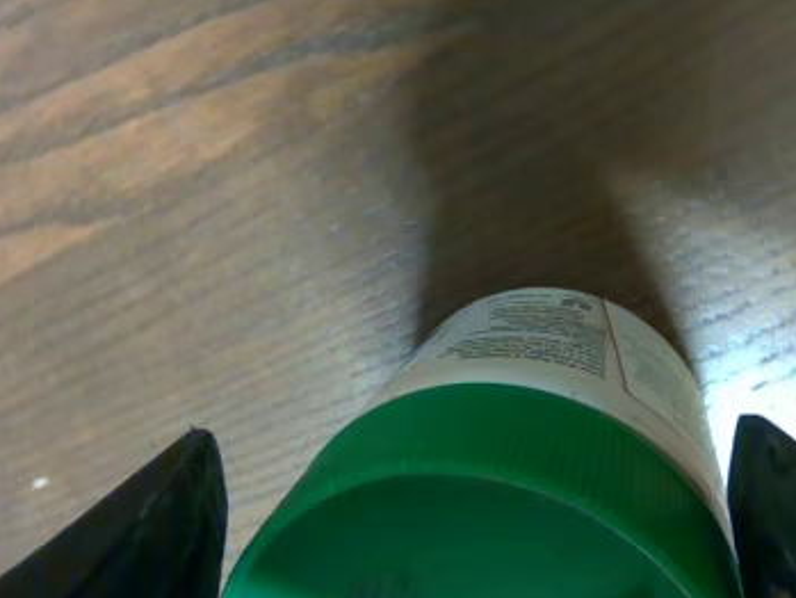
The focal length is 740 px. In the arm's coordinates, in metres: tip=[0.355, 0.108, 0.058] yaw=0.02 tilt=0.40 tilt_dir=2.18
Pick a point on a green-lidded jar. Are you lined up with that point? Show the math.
Green-lidded jar: pixel (546, 418)
Where the gripper would land: (538, 351)
Error right in the image ≈ 0.010 m
Error up in the image ≈ 0.013 m (measured in the arm's xy plane; from this camera angle, the point appears below the landing spot)
Image right, in the arm's axes = (cos(yaw), sin(yaw)) = (cos(0.02), sin(0.02)) = (1.000, 0.020)
Image up, in the arm's axes = (-sin(yaw), cos(yaw)) = (-0.020, 1.000)
Move = error right × image right + error up × image up = 0.010 × (1.000, 0.020) + 0.013 × (-0.020, 1.000) = (0.010, 0.013) m
Goal = tip + move = (0.355, 0.108) + (0.010, 0.013) = (0.365, 0.121) m
Length of the move = √(0.010² + 0.013²) = 0.016 m
Lined up (within 0.02 m)? 0.016 < 0.02, so yes
